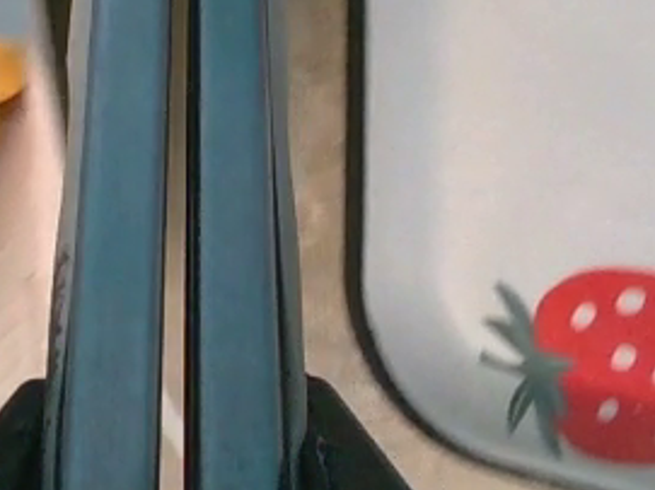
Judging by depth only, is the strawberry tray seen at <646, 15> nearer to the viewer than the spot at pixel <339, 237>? yes
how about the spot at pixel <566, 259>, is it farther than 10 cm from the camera yes
